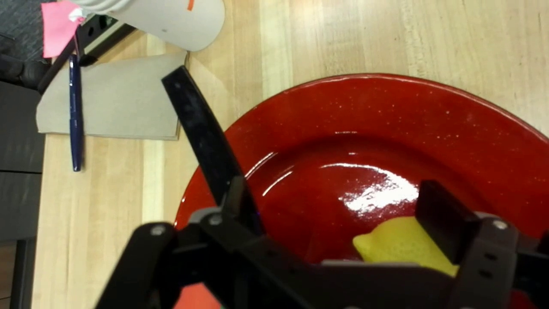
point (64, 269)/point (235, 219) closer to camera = Point (235, 219)
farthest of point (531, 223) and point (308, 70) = Point (308, 70)
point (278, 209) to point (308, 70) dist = 10.4cm
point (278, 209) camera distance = 22.3cm
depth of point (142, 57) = 32.1cm
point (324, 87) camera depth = 20.2cm
